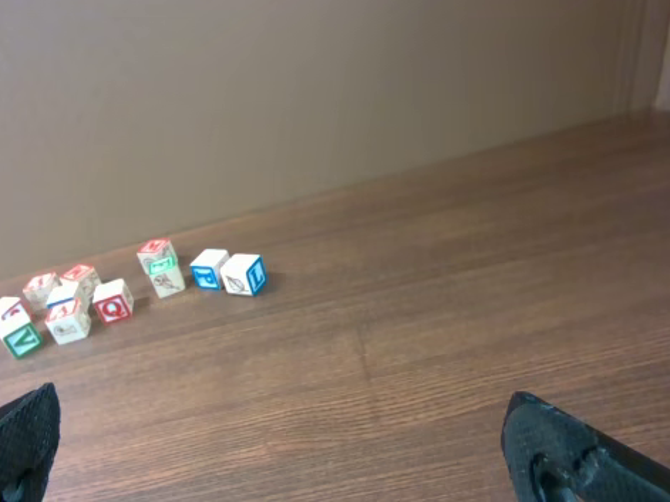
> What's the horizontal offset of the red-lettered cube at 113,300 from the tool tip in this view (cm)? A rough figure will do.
17 centimetres to the left
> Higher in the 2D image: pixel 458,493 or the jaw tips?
the jaw tips
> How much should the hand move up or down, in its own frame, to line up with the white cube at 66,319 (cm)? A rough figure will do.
18 centimetres down
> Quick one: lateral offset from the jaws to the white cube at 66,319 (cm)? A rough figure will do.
21 centimetres to the left
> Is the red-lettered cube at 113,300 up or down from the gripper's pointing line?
down
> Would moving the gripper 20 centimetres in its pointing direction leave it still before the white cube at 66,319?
yes
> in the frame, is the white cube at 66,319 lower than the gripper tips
no
